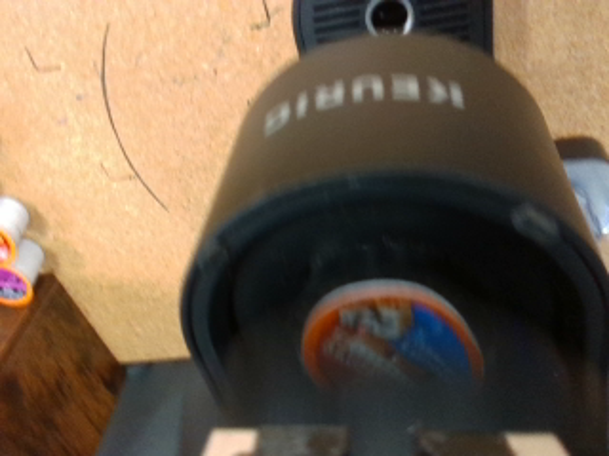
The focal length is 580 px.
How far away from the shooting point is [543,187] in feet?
0.463

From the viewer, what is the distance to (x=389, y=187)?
0.435 feet

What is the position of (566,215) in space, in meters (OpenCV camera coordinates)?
(0.060, -0.003, 0.139)

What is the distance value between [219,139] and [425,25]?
0.593 feet

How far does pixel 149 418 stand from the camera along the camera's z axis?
590mm

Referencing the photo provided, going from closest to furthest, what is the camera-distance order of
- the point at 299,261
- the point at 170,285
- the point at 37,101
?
the point at 299,261
the point at 37,101
the point at 170,285

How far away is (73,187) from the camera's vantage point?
0.499 meters

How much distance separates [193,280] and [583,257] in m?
0.098

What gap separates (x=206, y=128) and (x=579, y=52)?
267 mm

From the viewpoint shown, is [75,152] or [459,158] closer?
[459,158]

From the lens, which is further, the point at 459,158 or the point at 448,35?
the point at 448,35

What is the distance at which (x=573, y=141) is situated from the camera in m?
0.417

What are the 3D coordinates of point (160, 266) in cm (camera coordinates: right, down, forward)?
(-14.5, 3.8, 54.9)

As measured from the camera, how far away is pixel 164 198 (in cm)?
49.6

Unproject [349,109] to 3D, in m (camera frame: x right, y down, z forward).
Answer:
(0.009, -0.031, 0.154)

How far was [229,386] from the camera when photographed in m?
0.178

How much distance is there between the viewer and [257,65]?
1.347 feet

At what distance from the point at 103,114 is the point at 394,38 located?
1.078 ft

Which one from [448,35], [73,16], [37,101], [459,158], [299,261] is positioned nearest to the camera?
[459,158]

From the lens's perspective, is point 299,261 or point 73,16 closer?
point 299,261

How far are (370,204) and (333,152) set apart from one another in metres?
0.016

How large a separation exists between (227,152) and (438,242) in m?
0.329

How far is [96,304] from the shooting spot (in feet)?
1.945
